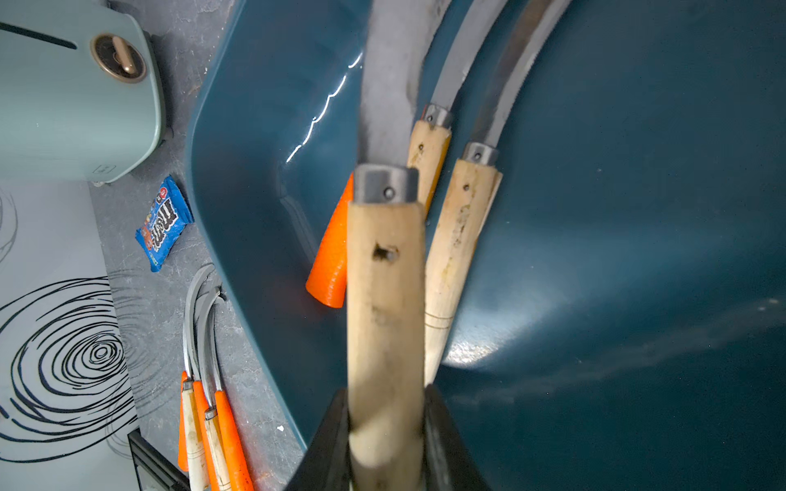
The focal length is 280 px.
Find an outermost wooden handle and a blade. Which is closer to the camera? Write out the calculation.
Outermost wooden handle: at (386, 232), depth ≈ 6.3 cm
Blade: at (536, 23), depth ≈ 11.6 cm
Depths: 6.3 < 11.6
Closer to the camera: outermost wooden handle
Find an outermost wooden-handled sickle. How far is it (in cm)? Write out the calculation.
Location: (476, 178)
Opposite edges: (452, 175), (496, 191)
Span in the image = √((496 - 452)² + (191 - 175)²) = 47 px
Actual span ≈ 2.2 cm
Depth = focal length × actual span / span in the image = 280 × 2.2 / 47 = 13.1 cm
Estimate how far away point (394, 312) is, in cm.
6.6
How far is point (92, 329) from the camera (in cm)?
55.6
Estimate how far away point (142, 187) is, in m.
0.38
